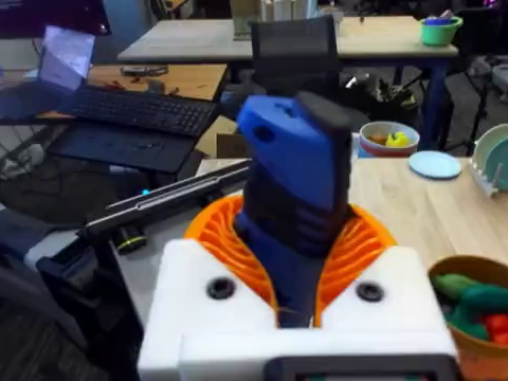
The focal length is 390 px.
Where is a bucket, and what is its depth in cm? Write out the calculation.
Location: (437, 33)
Edges: (422, 33), (456, 30)
Span in the image = √((456 − 422)² + (33 − 30)²) = 34 px
Real span ≈ 18.1 cm
Distance = focal length × real span / span in the image = 390 × 18.1 / 34 = 207.6 cm
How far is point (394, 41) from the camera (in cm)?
231.0
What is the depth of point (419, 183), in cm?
83.1
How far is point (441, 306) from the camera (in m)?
0.503
